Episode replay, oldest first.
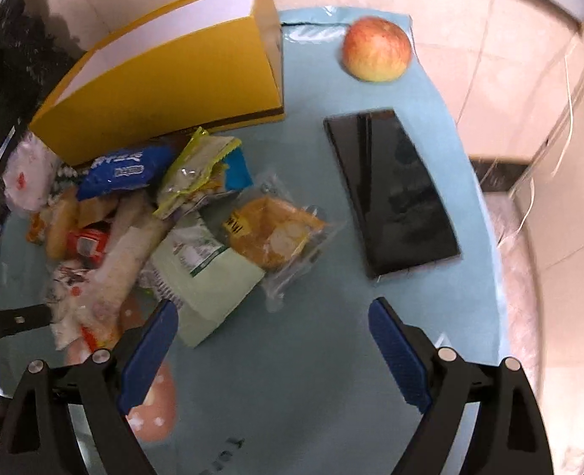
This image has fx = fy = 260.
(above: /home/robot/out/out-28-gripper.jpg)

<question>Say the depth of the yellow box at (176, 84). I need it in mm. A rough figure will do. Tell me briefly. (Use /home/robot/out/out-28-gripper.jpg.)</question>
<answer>Depth: 186 millimetres.</answer>
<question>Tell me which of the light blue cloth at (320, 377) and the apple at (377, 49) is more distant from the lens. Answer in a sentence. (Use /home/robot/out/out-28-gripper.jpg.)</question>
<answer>It would be the apple.</answer>
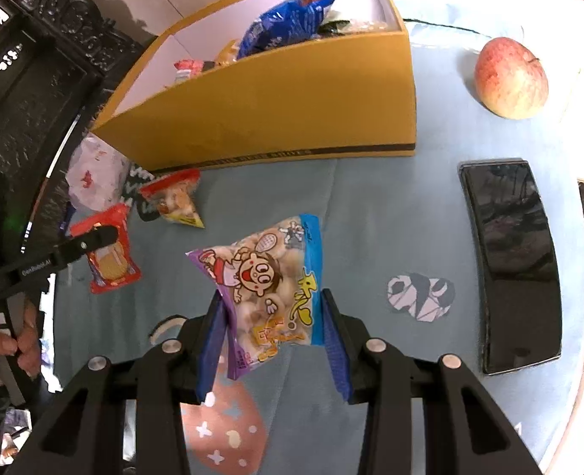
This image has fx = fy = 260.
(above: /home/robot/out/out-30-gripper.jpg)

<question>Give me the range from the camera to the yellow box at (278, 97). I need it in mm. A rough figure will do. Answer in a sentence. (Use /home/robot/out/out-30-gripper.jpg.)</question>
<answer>It's 159 millimetres away.</answer>
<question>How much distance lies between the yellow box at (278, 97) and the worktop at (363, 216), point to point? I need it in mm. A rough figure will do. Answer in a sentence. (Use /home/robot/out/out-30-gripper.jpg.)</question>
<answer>The distance is about 109 millimetres.</answer>
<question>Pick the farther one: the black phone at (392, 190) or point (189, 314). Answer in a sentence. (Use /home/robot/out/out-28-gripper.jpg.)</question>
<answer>The farther one is the black phone at (392, 190).</answer>
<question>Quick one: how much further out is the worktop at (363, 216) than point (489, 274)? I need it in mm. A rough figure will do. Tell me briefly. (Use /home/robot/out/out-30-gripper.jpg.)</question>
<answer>57 millimetres behind.</answer>
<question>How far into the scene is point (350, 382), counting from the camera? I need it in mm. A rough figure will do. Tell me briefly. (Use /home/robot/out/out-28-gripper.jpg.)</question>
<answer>Roughly 151 millimetres from the viewpoint.</answer>
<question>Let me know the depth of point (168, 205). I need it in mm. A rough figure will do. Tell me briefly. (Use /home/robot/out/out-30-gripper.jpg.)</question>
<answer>Estimated at 243 millimetres.</answer>
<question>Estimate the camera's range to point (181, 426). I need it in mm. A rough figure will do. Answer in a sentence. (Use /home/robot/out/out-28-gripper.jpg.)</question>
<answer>It's about 152 millimetres away.</answer>
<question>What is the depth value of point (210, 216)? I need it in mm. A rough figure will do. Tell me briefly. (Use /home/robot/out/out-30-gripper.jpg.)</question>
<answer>259 millimetres from the camera.</answer>
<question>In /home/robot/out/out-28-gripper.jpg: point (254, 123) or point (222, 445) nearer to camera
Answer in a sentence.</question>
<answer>Point (222, 445) sits closer.</answer>
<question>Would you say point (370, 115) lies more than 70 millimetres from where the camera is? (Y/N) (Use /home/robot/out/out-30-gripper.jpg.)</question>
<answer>Y</answer>
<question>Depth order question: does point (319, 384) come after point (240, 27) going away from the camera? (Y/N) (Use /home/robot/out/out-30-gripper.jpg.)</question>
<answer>N</answer>
